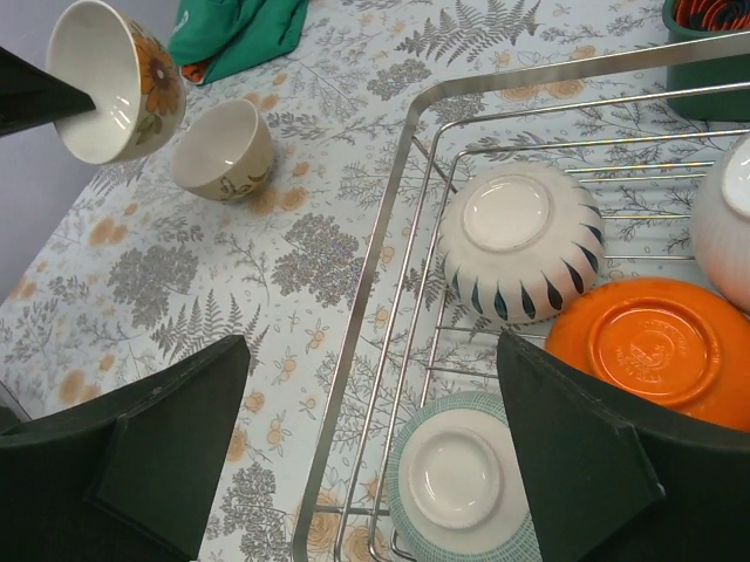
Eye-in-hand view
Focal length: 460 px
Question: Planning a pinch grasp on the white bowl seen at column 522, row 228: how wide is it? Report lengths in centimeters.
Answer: 10.0

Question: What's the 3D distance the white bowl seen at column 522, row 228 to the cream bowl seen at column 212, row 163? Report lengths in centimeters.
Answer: 39.7

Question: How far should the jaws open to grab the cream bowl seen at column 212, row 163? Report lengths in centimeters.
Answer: 11.6

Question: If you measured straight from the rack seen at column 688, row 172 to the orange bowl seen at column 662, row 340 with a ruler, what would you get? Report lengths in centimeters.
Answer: 17.6

